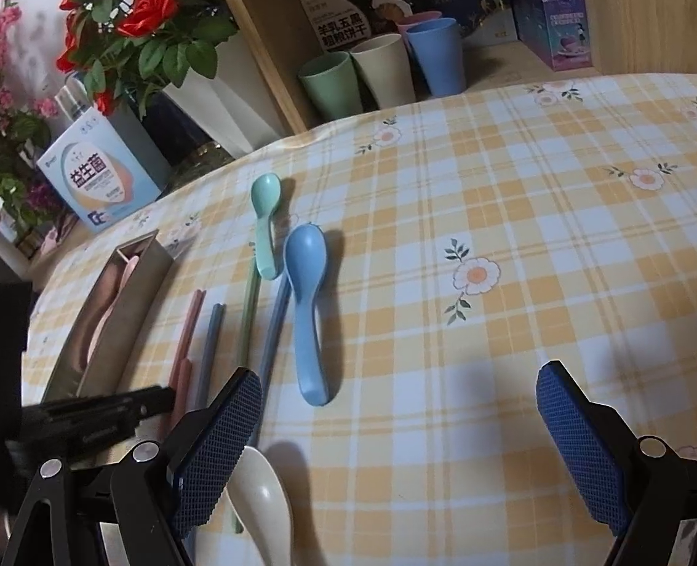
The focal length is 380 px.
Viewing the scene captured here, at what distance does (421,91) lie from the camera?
18.74 inches

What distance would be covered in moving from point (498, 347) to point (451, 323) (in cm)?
3.3

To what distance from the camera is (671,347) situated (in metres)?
0.147

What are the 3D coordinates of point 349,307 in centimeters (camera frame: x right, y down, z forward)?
(0.0, 1.7, 26.0)

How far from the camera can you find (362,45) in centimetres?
44.7

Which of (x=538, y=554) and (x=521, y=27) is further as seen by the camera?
(x=521, y=27)

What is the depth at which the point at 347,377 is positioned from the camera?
22.5 centimetres

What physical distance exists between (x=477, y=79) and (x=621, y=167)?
31.2cm

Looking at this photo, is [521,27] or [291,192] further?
[521,27]

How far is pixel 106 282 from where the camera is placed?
39.8cm

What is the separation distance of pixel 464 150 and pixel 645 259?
0.196 m

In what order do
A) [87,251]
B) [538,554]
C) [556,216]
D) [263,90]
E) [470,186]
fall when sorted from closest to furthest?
[538,554], [556,216], [470,186], [263,90], [87,251]

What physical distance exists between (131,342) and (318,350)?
23.2cm

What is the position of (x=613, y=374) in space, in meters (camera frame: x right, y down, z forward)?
(0.133, 0.048, 0.156)

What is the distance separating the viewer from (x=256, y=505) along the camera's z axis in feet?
0.600

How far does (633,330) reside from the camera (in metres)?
0.164

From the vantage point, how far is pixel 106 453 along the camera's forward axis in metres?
0.262

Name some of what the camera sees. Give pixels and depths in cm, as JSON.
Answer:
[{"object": "cream spoon", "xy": [266, 509], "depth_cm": 17.9}]
